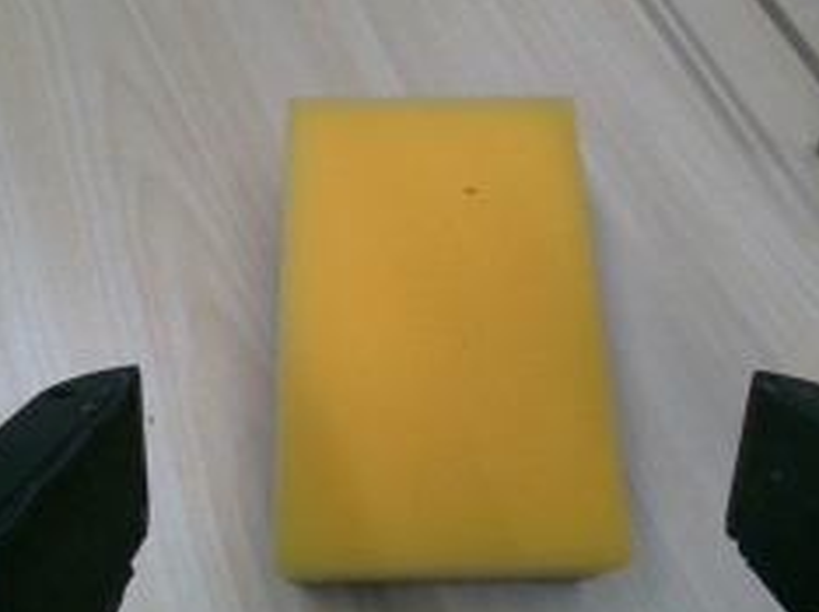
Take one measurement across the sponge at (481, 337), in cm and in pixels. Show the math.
True span ~ 6.7 cm
Edge pixels: (282, 341), (604, 336)
Span in the image = sqrt((604 - 282)**2 + (341 - 336)**2) = 322 px
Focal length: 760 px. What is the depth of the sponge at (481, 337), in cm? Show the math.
Distance from the camera = focal length * true span / span in the image = 760 * 6.7 / 322 = 15.8 cm
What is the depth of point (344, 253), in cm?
16.5
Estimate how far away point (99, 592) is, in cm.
8.2
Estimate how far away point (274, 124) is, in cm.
21.8
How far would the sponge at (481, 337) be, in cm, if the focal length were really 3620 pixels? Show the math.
Distance from the camera = focal length * true span / span in the image = 3620 * 6.7 / 322 = 75.3 cm
